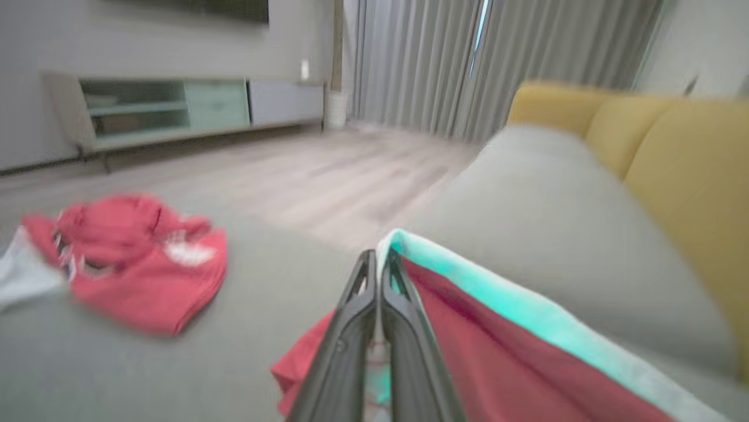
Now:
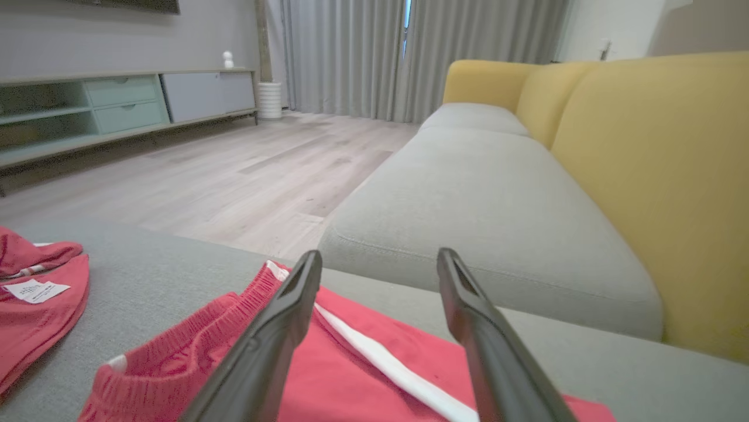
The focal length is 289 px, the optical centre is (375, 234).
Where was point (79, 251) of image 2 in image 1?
[212, 227]
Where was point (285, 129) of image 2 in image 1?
[348, 138]
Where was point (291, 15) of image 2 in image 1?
[365, 31]
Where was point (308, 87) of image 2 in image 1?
[373, 99]
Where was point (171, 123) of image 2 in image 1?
[250, 124]
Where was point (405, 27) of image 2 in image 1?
[474, 46]
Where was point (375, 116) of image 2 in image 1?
[435, 131]
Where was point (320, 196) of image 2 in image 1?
[378, 204]
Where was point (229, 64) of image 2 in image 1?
[305, 74]
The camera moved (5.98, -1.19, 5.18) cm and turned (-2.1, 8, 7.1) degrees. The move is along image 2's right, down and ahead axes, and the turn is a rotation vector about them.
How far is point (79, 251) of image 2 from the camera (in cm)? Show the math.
In image 1: (212, 227)
Lens distortion: too large to triangulate
Depth ≈ 33.9 cm
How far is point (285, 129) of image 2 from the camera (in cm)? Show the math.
In image 1: (348, 138)
Lens distortion: small
Corrected for the turn = (348, 138) rotated by (2.1, -8, -7.1) degrees = (293, 130)
Disparity in x = 293 - 285 = 8 px, too small to triangulate
Depth ≈ 272.1 cm
